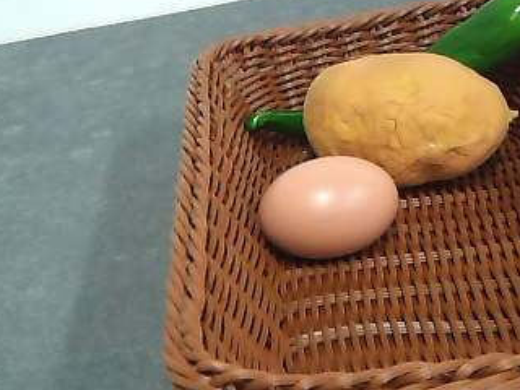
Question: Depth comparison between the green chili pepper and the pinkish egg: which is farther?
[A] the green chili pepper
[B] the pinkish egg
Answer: [A]

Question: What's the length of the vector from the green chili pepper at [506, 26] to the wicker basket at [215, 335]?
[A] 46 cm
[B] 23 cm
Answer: [B]

